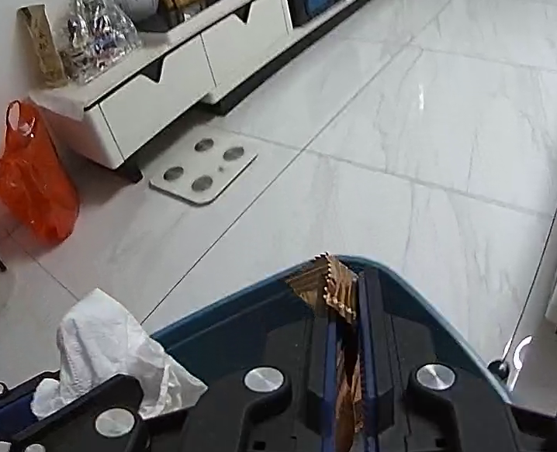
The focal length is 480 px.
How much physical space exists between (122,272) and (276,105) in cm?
86.6

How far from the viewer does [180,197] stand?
148.9cm

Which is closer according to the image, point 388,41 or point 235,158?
point 235,158

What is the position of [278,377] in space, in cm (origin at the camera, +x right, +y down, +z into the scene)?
(0.0, 2.8, 8.4)

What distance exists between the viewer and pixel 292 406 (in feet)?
0.266

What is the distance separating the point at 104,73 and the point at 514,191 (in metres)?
1.341

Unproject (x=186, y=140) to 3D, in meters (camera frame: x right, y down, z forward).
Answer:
(-0.343, -0.307, 1.718)

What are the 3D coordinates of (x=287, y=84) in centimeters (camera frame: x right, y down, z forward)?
(3.0, -57.3, 187.5)

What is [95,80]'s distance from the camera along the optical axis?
1.440 metres

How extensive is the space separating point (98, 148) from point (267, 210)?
2.008 ft

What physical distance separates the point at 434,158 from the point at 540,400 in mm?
811

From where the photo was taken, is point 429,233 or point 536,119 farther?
point 536,119

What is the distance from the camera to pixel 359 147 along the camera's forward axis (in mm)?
1486

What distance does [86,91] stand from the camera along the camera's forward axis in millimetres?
1394

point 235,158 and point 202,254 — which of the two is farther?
point 235,158

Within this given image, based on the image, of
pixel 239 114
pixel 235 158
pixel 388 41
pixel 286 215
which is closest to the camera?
pixel 286 215

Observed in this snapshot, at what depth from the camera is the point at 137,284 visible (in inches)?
49.68

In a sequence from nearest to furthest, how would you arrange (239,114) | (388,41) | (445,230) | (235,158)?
1. (445,230)
2. (235,158)
3. (239,114)
4. (388,41)

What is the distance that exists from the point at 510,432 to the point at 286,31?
6.773 feet

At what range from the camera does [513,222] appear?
3.706 ft

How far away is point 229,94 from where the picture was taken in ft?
5.941

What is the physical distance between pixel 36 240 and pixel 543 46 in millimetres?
2149

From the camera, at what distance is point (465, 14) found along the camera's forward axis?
2.075m
